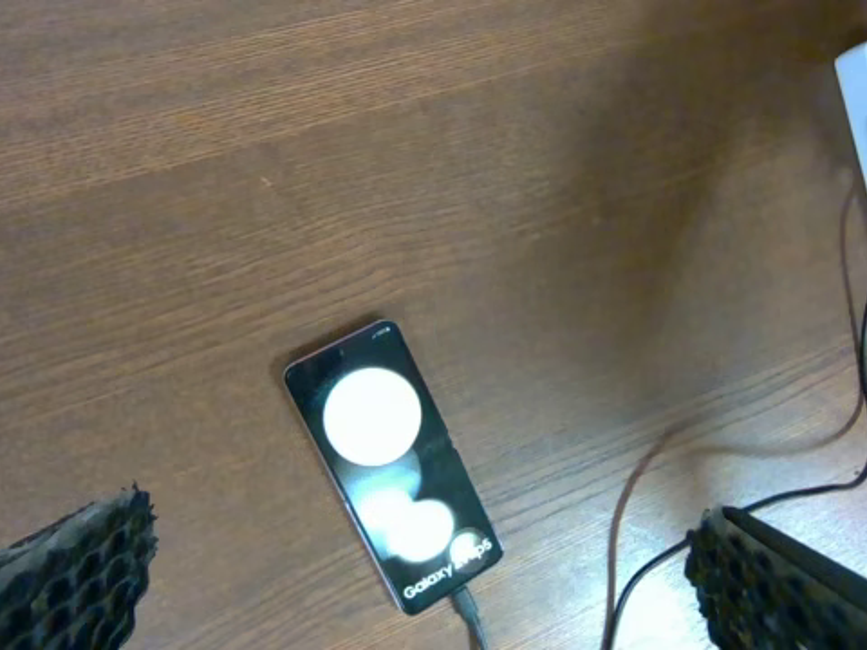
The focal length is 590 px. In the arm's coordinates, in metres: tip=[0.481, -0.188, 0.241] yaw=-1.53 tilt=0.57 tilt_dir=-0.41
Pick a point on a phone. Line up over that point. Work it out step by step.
Phone: at (354, 385)
Where the gripper would land: (315, 408)
Offset right in the picture ≈ 0.022 m
Offset up in the picture ≈ 0.013 m
Picture right, in the arm's axes = (cos(yaw), sin(yaw)) = (cos(-1.53), sin(-1.53)) = (0.041, -0.999)
Picture up, in the arm's axes = (-sin(yaw), cos(yaw)) = (0.999, 0.041)
Move = offset right × picture right + offset up × picture up = 0.022 × (0.041, -0.999) + 0.013 × (0.999, 0.041) = (0.014, -0.021) m
New position = tip + move = (0.481, -0.188) + (0.014, -0.021) = (0.495, -0.209) m
Length of the move = √(0.014² + (-0.021)²) = 0.025 m
Lined up already (within 0.02 m)? 0.025 ≥ 0.02, so no
